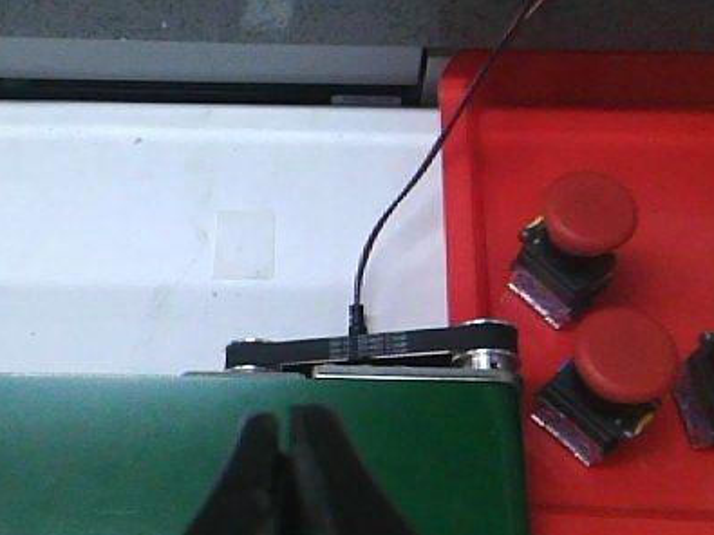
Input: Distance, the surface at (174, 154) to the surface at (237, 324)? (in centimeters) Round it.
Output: 11 cm
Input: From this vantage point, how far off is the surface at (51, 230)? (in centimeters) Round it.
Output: 45 cm
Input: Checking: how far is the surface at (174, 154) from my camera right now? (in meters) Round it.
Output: 0.48 m
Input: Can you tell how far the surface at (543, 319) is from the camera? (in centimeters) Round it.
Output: 43 cm
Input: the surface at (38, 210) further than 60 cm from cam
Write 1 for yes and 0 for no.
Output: 0
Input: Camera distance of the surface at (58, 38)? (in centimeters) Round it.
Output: 46 cm
